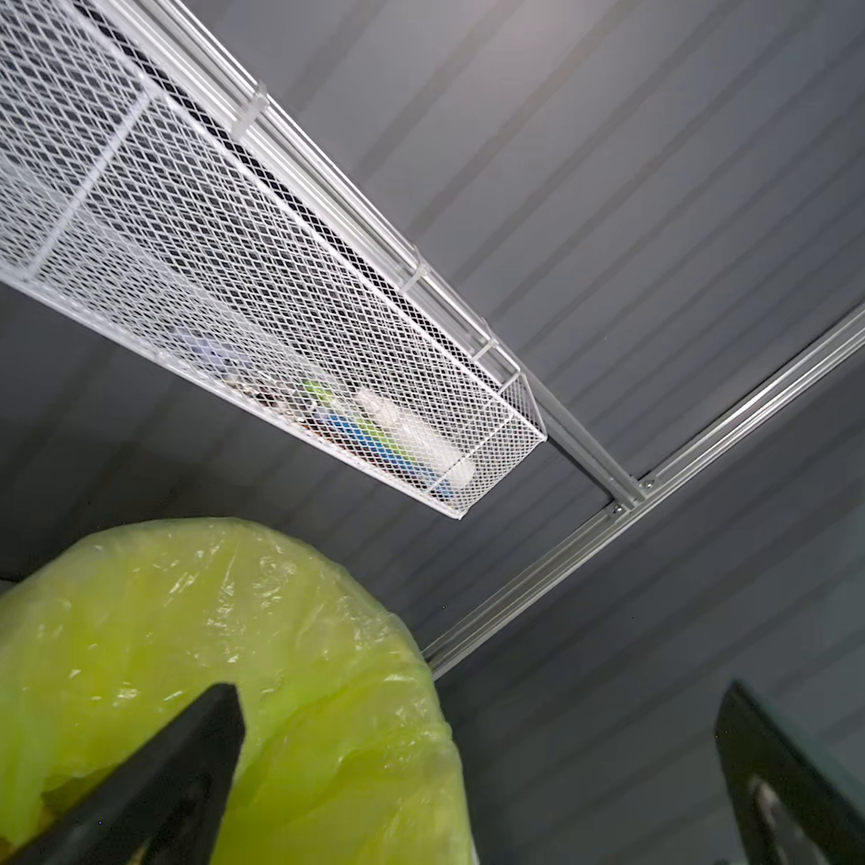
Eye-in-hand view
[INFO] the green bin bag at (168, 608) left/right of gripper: left
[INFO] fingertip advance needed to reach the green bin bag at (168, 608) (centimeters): 14.5
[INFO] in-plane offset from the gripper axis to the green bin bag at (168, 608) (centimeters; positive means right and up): (-17.9, -12.4)
